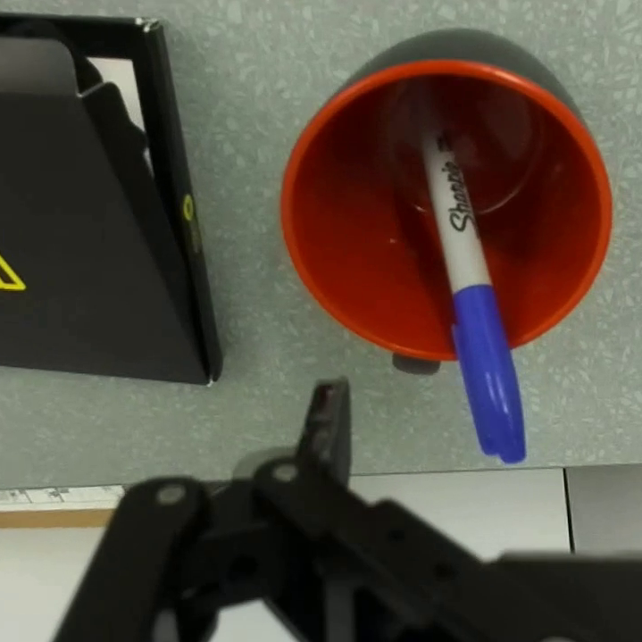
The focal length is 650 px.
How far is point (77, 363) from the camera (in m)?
0.314
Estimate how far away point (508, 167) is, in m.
0.237
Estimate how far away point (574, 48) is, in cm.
22.7
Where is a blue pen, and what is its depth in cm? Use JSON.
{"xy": [488, 371], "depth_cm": 17.9}
